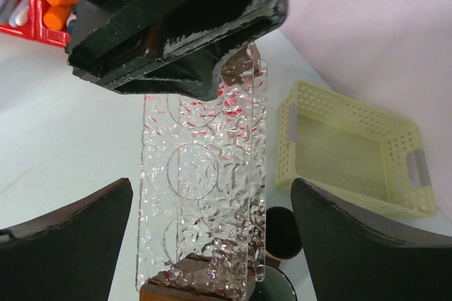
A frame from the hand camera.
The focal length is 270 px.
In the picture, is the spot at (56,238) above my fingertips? no
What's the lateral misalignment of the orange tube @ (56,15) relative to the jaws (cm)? left: 25.1
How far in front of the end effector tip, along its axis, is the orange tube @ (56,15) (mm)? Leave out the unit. 364
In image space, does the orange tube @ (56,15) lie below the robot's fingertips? no
